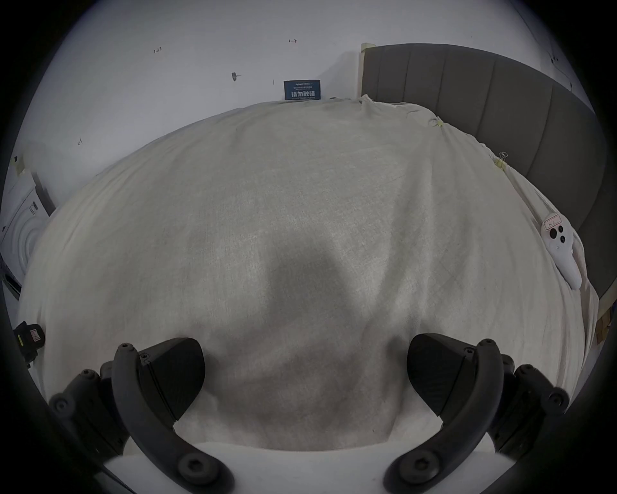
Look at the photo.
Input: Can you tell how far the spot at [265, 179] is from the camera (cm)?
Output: 16.9
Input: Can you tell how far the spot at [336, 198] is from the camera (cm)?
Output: 14.7
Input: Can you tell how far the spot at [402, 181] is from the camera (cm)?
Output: 16.1
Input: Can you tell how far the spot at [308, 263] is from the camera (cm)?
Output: 11.1
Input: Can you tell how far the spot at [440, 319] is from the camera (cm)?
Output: 8.4
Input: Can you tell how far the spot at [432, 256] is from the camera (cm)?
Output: 10.9
